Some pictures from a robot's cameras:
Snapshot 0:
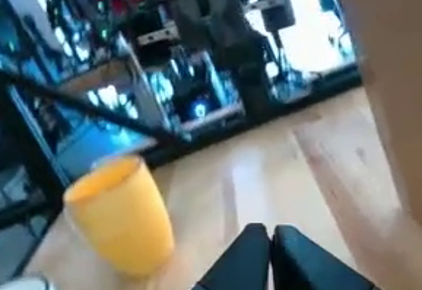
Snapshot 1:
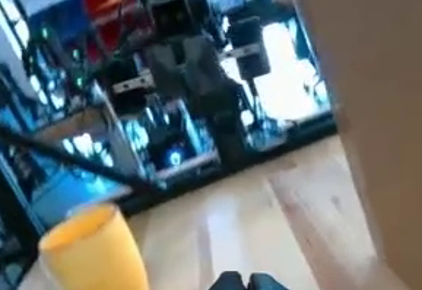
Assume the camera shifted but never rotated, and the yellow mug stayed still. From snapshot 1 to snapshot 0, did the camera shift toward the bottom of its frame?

yes

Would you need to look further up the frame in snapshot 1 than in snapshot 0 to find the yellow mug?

no

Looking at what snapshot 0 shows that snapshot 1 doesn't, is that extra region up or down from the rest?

down

